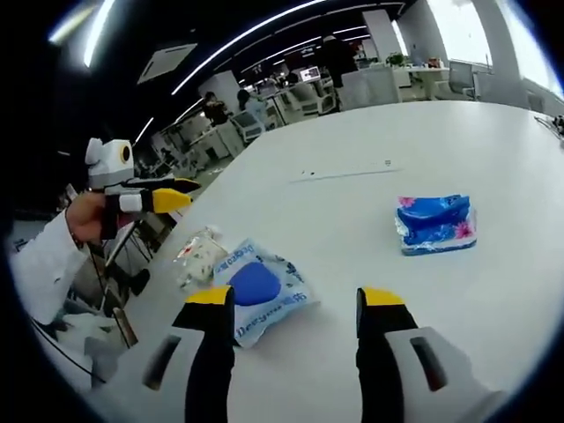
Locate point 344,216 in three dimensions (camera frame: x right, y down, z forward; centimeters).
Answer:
(9.6, 1.9, 33.1)

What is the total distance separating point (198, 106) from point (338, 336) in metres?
6.14

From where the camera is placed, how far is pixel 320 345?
179 mm

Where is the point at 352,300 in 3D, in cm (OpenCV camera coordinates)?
(7.9, 12.4, 21.1)

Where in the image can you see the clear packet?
[198, 251]

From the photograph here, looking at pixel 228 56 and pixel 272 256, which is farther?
pixel 228 56

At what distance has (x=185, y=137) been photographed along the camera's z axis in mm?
4697

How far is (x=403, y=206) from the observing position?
0.27m

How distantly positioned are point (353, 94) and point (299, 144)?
3.291 feet

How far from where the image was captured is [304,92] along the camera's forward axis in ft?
8.03

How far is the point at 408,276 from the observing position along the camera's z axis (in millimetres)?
199

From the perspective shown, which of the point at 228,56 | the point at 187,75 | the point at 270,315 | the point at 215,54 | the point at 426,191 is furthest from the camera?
the point at 228,56

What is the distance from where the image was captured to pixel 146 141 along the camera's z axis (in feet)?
13.48

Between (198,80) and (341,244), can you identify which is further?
(198,80)

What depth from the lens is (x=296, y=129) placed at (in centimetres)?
89.0

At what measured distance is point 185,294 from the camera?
327 mm

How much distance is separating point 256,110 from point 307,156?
2.51m

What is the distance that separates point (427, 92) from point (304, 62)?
7.719 feet
